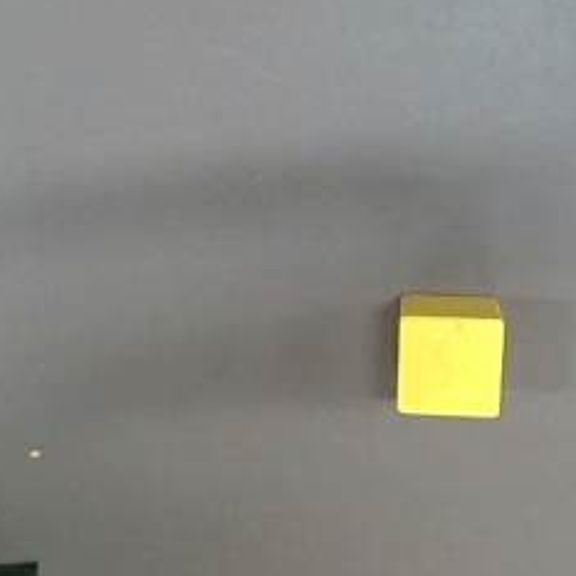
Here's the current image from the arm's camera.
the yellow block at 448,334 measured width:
4.9 centimetres
